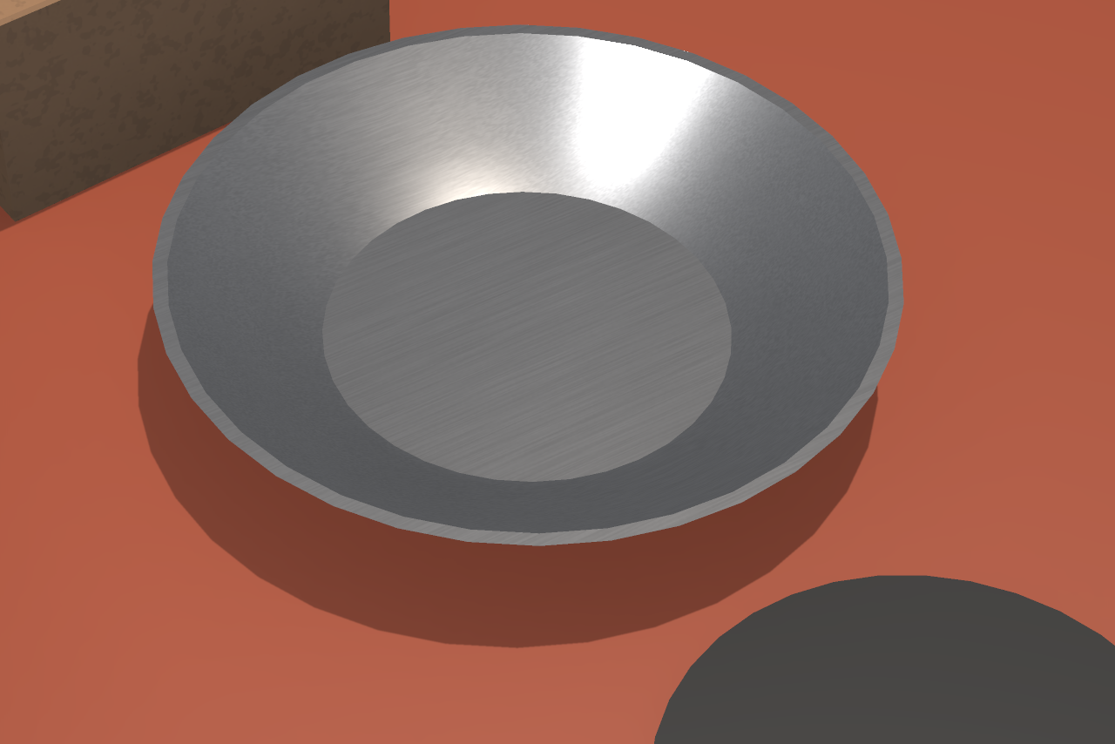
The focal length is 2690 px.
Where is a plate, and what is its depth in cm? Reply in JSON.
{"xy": [527, 285], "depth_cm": 56.4}
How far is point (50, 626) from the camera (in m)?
0.502
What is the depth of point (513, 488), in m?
0.521
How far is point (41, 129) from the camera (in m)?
0.567
